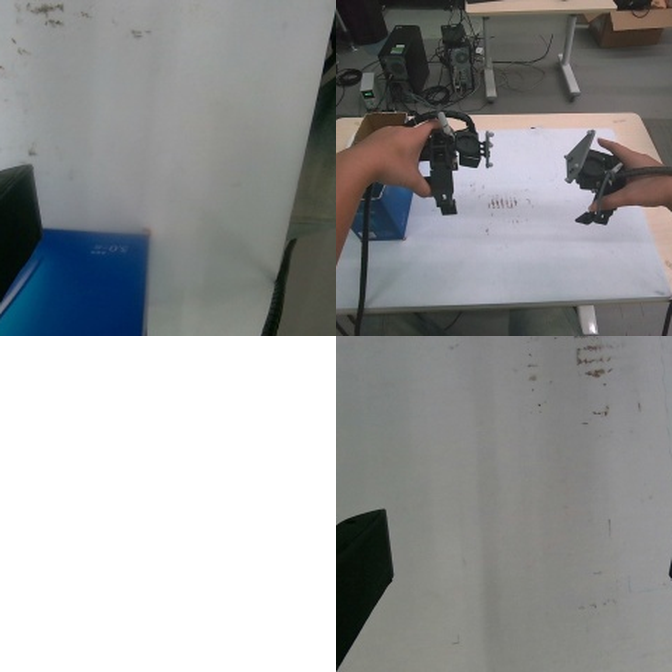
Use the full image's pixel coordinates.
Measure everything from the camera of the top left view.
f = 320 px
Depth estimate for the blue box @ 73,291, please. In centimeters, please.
24.5
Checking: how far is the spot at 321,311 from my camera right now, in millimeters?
1182
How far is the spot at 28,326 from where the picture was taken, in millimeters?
211
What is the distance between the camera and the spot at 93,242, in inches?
12.0
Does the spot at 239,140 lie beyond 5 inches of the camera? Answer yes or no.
yes
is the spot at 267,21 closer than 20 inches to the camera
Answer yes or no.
yes
